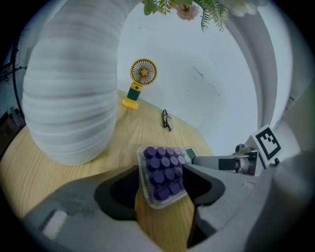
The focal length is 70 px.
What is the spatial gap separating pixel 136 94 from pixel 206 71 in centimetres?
33.4

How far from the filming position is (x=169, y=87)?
303 mm

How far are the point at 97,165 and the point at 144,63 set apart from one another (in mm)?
235

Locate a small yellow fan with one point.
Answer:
[138,81]

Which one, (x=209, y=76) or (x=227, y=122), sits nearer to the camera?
(x=209, y=76)

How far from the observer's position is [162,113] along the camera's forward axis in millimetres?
311

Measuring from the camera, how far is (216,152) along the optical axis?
2.110ft

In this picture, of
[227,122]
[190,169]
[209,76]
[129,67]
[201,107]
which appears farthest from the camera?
[227,122]

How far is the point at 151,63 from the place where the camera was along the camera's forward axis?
163mm

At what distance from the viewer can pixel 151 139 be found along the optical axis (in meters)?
0.158

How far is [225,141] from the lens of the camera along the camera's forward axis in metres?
0.607

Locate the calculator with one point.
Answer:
(164, 175)

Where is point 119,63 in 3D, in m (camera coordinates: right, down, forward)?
(-0.154, -0.248, 0.215)

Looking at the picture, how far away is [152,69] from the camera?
0.568 feet

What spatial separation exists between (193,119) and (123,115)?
1.247ft

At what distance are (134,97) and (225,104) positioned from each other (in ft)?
1.711

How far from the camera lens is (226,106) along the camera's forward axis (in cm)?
37.7

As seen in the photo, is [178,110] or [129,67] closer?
[129,67]

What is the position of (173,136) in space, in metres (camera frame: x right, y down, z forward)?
(0.042, 0.028, 0.219)
